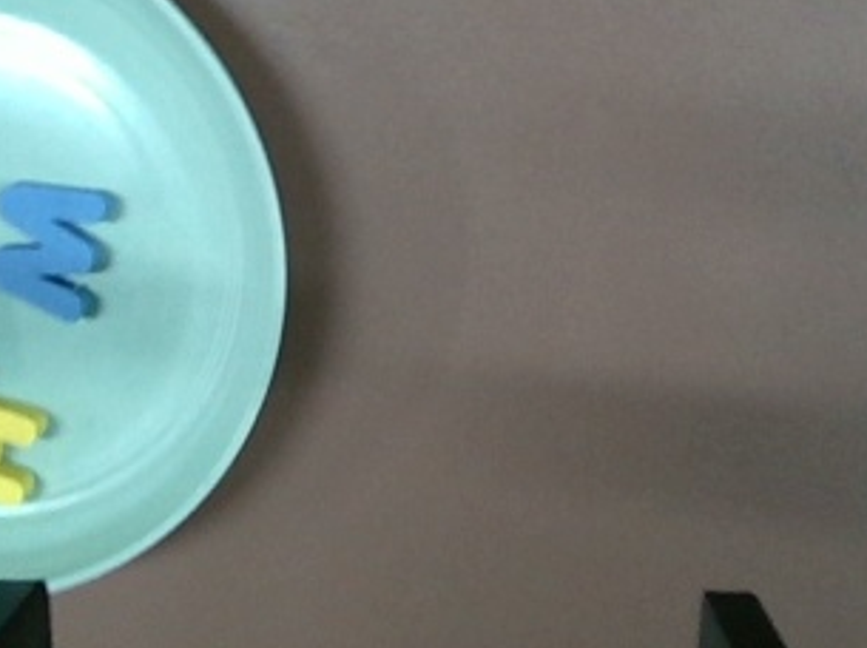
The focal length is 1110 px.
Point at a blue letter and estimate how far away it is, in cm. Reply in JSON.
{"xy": [55, 245], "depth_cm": 31.6}
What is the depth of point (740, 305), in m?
0.32
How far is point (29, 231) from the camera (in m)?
0.32
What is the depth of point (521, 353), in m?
0.32
